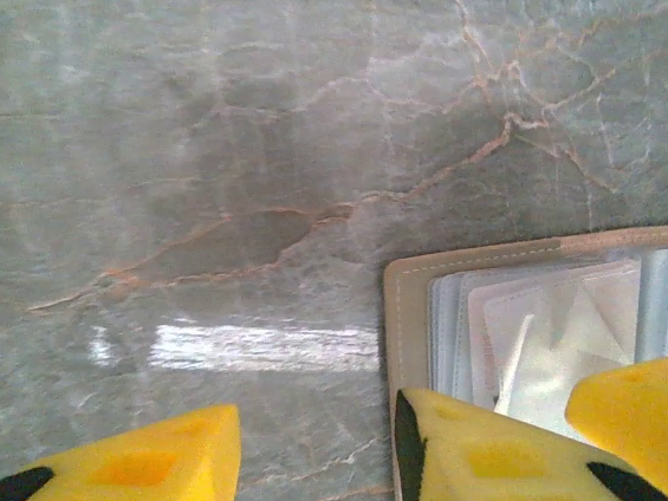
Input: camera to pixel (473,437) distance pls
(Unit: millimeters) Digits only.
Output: 72
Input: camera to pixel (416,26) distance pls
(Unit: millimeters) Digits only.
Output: 129
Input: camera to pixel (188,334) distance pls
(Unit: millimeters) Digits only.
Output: 140
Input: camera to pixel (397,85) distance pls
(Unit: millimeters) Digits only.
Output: 132
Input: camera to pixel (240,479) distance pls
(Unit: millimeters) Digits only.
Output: 157
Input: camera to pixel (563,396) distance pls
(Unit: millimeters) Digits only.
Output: 172
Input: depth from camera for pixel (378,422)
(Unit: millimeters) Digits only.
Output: 161
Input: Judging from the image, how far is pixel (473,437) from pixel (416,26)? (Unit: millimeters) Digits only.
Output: 107
